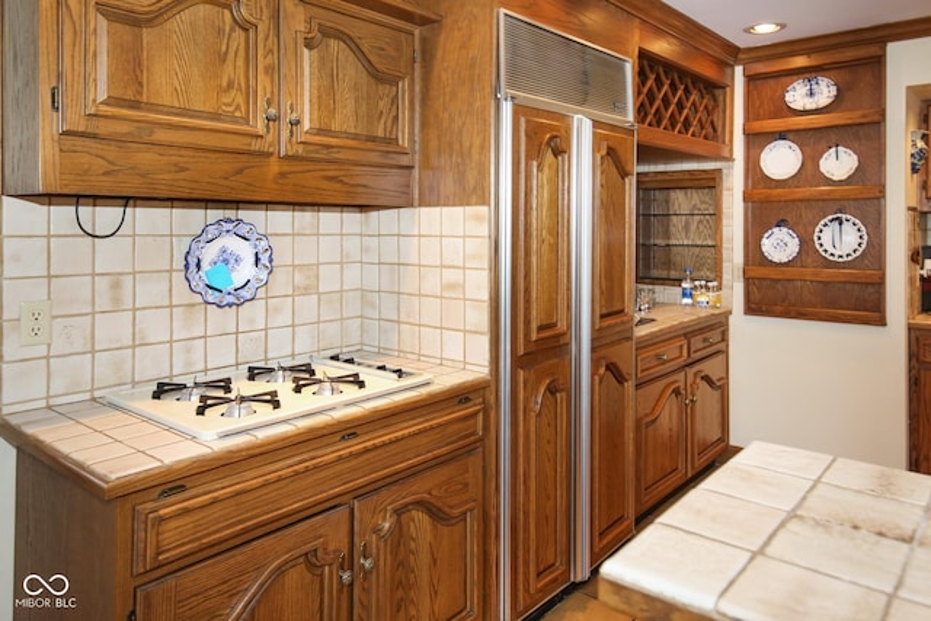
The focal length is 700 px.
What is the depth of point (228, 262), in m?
2.145
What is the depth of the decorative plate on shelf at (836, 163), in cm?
349.8
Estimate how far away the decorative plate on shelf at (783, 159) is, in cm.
366.8
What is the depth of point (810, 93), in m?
3.562
